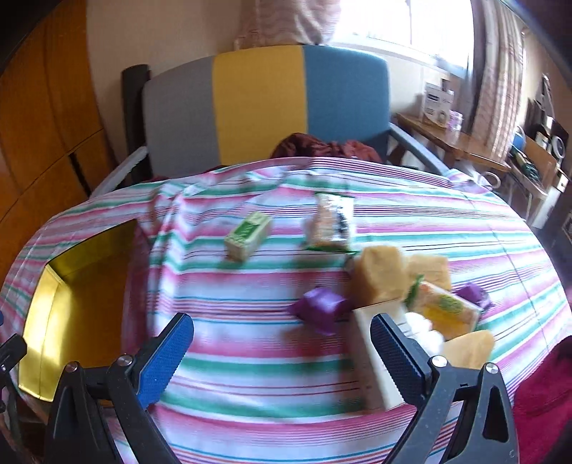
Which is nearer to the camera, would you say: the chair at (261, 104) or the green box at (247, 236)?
The green box is closest.
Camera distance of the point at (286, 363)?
20.0 cm, roughly.
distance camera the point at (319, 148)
About 58.4 cm from the camera.
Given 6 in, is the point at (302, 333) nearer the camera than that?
No
